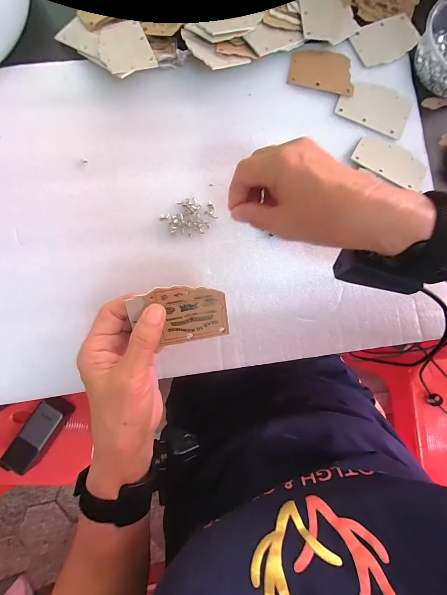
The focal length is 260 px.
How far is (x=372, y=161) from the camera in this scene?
30.3 centimetres

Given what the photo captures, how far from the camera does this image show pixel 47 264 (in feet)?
0.924

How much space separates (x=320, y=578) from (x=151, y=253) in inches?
11.46

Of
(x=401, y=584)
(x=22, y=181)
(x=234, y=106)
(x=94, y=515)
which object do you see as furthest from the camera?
(x=234, y=106)

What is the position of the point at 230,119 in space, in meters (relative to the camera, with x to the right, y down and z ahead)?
(0.008, -0.210, 0.311)

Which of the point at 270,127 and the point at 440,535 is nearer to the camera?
the point at 440,535

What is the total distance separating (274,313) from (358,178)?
6.09 inches

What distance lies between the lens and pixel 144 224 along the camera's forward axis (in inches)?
11.64

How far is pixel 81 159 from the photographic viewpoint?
11.60 inches

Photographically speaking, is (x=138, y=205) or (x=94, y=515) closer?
(x=94, y=515)

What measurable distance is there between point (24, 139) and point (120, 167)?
101mm

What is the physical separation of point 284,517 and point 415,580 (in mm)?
77

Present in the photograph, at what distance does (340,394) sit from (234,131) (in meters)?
0.360

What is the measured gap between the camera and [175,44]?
0.310 m

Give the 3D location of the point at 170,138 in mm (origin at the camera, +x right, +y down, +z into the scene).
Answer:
(-61, -184, 305)

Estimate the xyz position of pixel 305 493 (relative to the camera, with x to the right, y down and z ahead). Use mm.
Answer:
(63, 152, 205)

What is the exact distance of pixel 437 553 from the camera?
0.149 metres

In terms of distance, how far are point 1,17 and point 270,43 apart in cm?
28.6

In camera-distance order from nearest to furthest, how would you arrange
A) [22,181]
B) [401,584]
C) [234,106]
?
[401,584] → [22,181] → [234,106]

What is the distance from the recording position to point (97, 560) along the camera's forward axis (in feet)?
0.725

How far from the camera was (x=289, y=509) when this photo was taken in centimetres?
19.5

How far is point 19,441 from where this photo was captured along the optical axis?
1.616 feet

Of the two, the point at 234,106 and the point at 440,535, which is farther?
the point at 234,106
